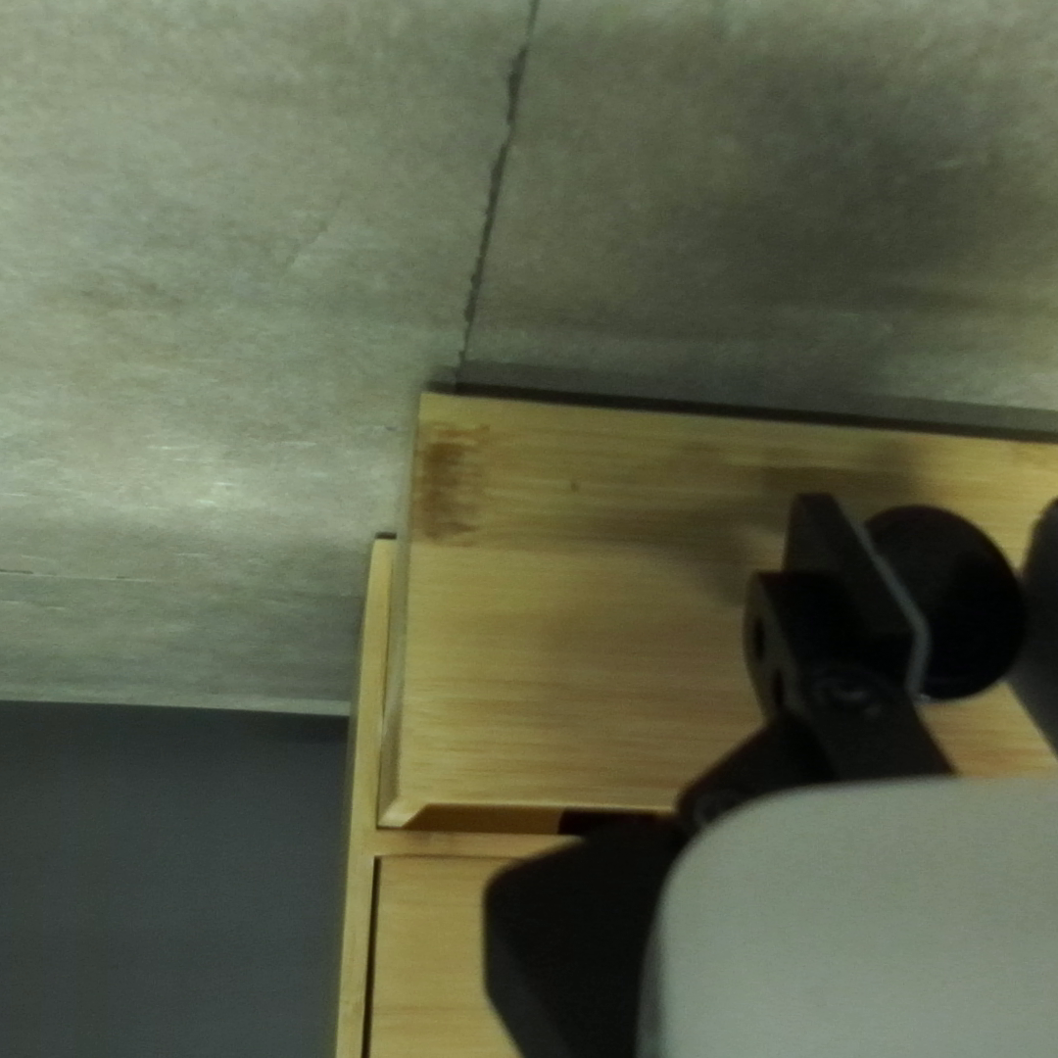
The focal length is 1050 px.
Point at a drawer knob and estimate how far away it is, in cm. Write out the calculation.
Location: (966, 587)
Edges: (926, 506), (986, 687)
Size in the image = sqrt((986 - 926)^2 + (687 - 506)^2) = 191 px
True size: about 2.9 cm
Depth = focal length * true size / size in the image = 1050 * 2.9 / 191 = 15.9 cm
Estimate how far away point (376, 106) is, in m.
0.129
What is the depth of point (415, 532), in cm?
16.9
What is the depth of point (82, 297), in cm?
17.5
